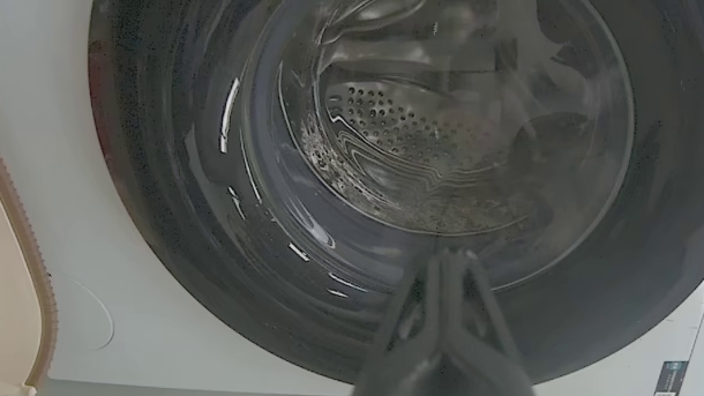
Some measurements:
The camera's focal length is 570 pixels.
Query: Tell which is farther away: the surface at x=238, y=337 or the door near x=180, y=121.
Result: The surface at x=238, y=337
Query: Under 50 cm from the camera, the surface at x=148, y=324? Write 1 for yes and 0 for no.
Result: 0
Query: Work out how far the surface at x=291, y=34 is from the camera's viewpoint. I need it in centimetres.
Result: 47.6 cm
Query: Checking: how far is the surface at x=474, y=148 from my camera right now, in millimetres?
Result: 496 mm
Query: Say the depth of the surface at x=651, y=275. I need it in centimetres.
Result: 43.3 cm
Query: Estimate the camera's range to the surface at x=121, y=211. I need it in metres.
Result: 0.551 m
